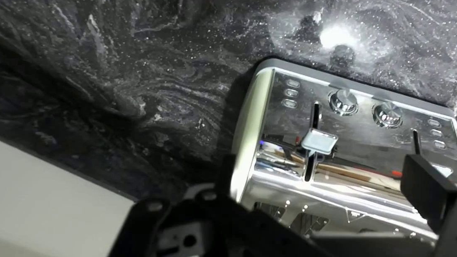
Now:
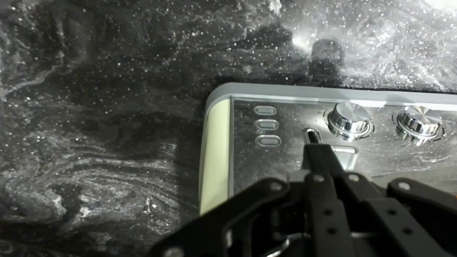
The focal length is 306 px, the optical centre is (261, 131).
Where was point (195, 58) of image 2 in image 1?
[257, 37]
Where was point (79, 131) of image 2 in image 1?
[171, 65]
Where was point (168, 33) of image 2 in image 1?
[245, 19]
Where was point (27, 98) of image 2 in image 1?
[147, 38]
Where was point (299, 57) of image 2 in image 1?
[324, 52]
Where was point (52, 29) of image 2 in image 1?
[176, 2]
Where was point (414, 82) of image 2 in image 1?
[399, 86]
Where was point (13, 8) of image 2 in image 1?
out of view
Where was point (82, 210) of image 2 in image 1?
[156, 115]
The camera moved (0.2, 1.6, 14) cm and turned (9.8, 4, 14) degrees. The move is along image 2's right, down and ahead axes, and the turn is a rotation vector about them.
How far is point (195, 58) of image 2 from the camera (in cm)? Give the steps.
Same point in image 1: (257, 37)
Lens distortion: small
Corrected for the turn = (257, 37) rotated by (-9.8, -4, -14) degrees = (221, 97)
Parallax in y = 97 - 58 = 39 px
Pixels from centre = 97 - 131 = -34 px
Depth = (focal length * move down - pixels from centre * move ahead) / parallax = (306 * 1.6 - (-34) * 14) / 39 = (489.6 - (-476)) / 39 = 965.6 / 39 = 24.8 cm
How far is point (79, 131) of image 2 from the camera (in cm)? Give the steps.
Same point in image 1: (171, 65)
Lens distortion: small
Corrected for the turn = (171, 65) rotated by (-9.8, -4, -14) degrees = (142, 143)
Parallax in x = 142 - 79 = 63 px
Pixels from centre = 142 - 261 = -119 px
Depth = (focal length * move right - pixels from centre * move ahead) / parallax = (306 * 0.2 - (-119) * 14) / 63 = (61.2 - (-1666)) / 63 = 1727.2 / 63 = 27.4 cm
